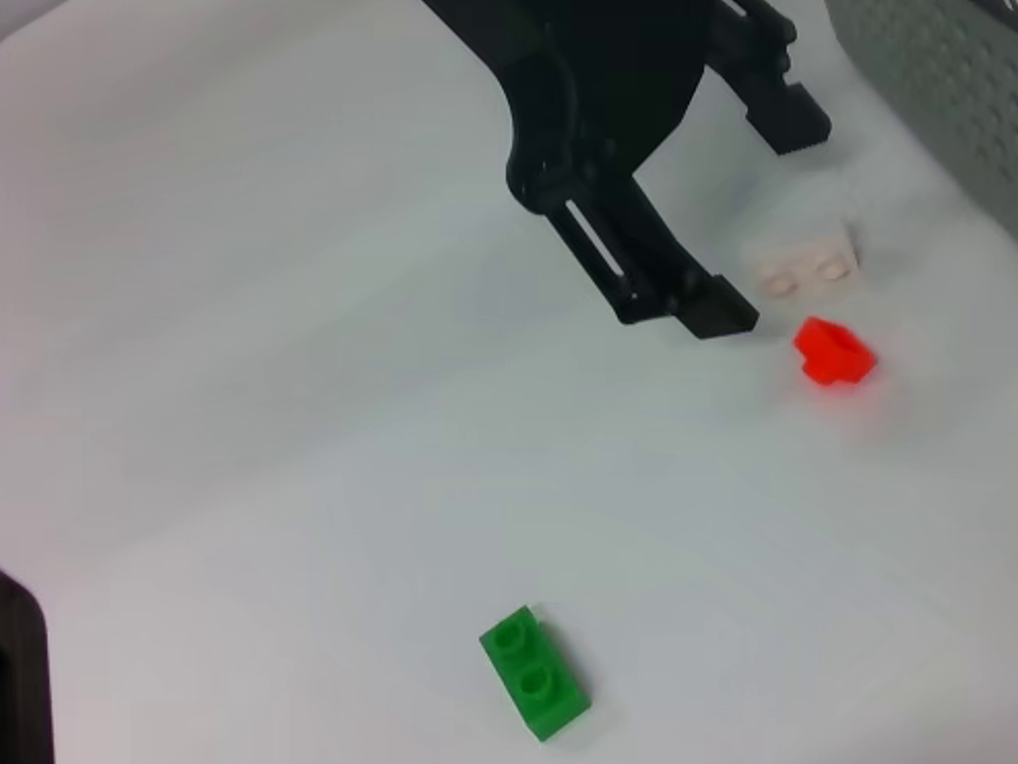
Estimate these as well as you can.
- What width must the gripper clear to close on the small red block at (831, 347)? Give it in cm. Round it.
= 2
